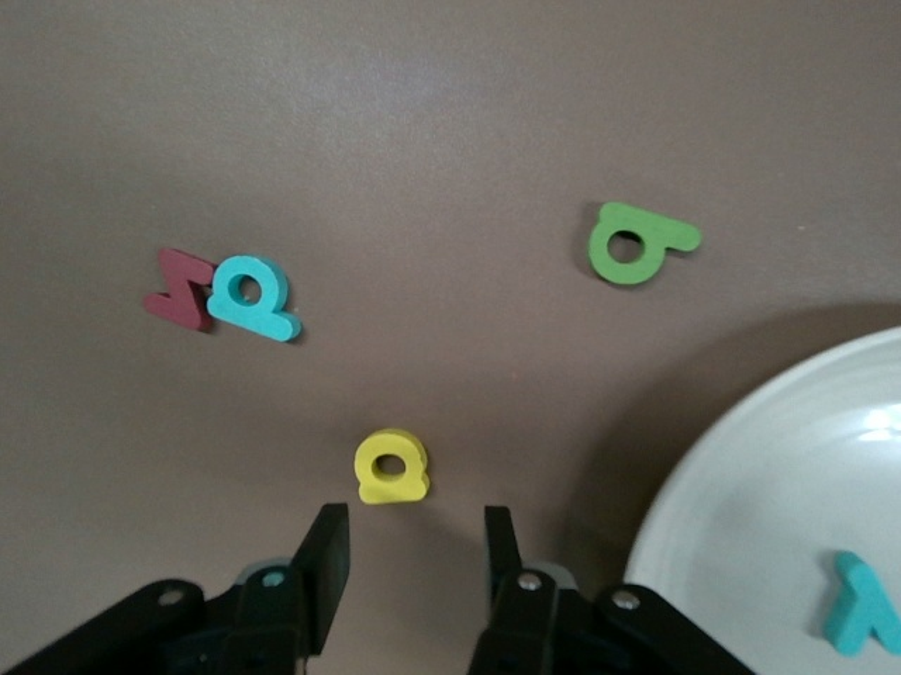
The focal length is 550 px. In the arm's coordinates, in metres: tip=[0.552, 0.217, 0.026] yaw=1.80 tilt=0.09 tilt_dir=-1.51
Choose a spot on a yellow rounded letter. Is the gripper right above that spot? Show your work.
Yellow rounded letter: pixel (392, 466)
Where the gripper would land: (431, 496)
Error right in the picture: about -0.014 m
Error up in the picture: about 0.011 m
Picture right, in the arm's axes = (cos(yaw), sin(yaw)) = (cos(1.80), sin(1.80)) = (-0.227, 0.974)
Picture up, in the arm's axes = (-sin(yaw), cos(yaw)) = (-0.974, -0.227)
Move = error right * picture right + error up * picture up = -0.014 * (-0.227, 0.974) + 0.011 * (-0.974, -0.227) = (-0.008, -0.016) m
Target = tip + move = (0.552, 0.217) + (-0.008, -0.016) = (0.544, 0.201) m
Length of the move = sqrt((-0.008)^2 + (-0.016)^2) = 0.018 m
Lined up (within 0.02 m)? 0.018 < 0.02, so yes
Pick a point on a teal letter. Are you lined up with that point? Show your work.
Teal letter: pixel (255, 298)
Where the gripper would land: (431, 496)
Error right in the picture: about -0.061 m
Error up in the picture: about 0.072 m
Picture right, in the arm's axes = (cos(yaw), sin(yaw)) = (cos(1.80), sin(1.80)) = (-0.227, 0.974)
Picture up, in the arm's axes = (-sin(yaw), cos(yaw)) = (-0.974, -0.227)
Move = error right * picture right + error up * picture up = -0.061 * (-0.227, 0.974) + 0.072 * (-0.974, -0.227) = (-0.056, -0.076) m
Target = tip + move = (0.552, 0.217) + (-0.056, -0.076) = (0.496, 0.141) m
Length of the move = sqrt((-0.056)^2 + (-0.076)^2) = 0.094 m
Lined up (within 0.02 m)? 0.094 >= 0.02, so no
